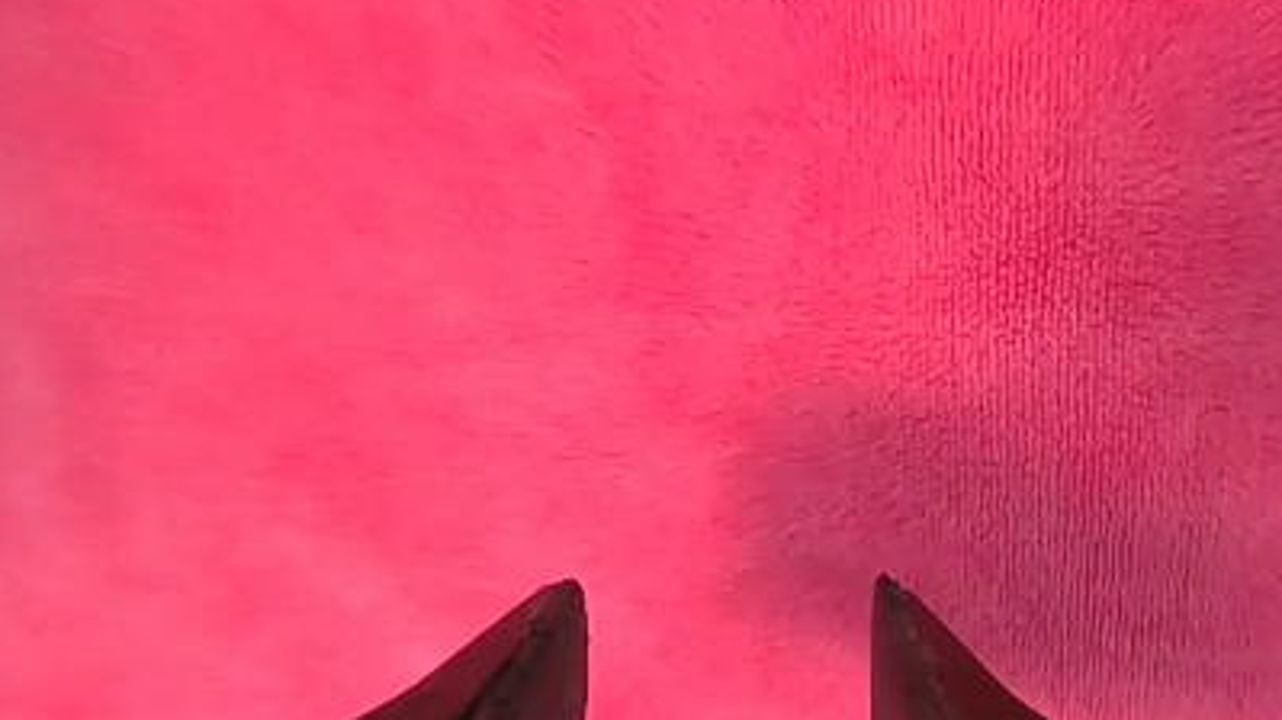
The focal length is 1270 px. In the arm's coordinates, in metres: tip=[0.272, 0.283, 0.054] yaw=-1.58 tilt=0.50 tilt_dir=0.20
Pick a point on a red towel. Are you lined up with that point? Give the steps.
Red towel: pixel (1122, 168)
Spot straight below the gripper: (762, 489)
Gap right in the image: about 0.047 m
Gap up in the image: about 0.046 m
Image right, in the arm's axes = (cos(yaw), sin(yaw)) = (cos(-1.58), sin(-1.58)) = (-0.009, -1.000)
Image up, in the arm's axes = (-sin(yaw), cos(yaw)) = (1.000, -0.009)
Move = gap right * image right + gap up * image up = 0.047 * (-0.009, -1.000) + 0.046 * (1.000, -0.009) = (0.046, -0.047) m
Target = tip + move = (0.272, 0.283) + (0.046, -0.047) = (0.318, 0.236) m
Distance to move = sqrt(0.046^2 + (-0.047)^2) = 0.066 m
Lined up (within 0.02 m)? 0.066 >= 0.02, so no
